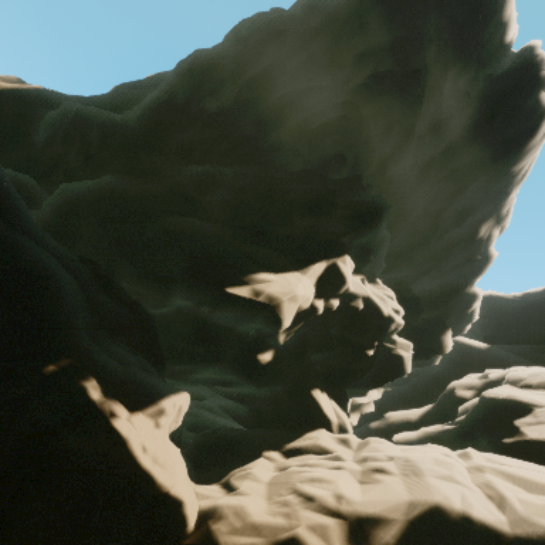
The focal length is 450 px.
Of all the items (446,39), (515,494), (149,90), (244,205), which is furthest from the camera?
(149,90)

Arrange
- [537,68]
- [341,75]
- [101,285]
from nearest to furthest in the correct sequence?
[101,285] → [341,75] → [537,68]

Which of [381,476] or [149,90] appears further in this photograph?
[149,90]

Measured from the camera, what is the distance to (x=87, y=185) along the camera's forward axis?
1592 cm

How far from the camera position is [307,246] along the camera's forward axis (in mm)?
15309

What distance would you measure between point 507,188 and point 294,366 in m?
21.5

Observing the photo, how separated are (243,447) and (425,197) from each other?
18318 millimetres

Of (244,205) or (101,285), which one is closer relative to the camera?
(101,285)

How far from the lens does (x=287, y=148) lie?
19.6 meters

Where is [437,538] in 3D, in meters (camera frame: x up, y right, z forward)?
(-5.17, 3.19, 8.39)

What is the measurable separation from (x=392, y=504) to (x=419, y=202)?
19.7 m

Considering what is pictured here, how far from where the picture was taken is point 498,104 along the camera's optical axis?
24.3 metres

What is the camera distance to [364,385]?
17.8 meters

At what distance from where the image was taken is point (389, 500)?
29.2ft

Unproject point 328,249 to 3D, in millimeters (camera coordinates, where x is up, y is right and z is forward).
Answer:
(702, 1829, 15348)

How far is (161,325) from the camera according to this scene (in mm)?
13697

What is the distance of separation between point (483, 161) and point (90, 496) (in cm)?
2451

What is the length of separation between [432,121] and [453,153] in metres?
2.06

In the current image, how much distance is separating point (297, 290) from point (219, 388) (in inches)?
208

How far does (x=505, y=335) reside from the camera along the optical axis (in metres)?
49.9

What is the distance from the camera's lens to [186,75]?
22.0 meters

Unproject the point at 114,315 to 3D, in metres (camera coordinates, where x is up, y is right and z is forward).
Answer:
(-1.16, -4.13, 11.60)

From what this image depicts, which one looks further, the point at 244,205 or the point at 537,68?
the point at 537,68
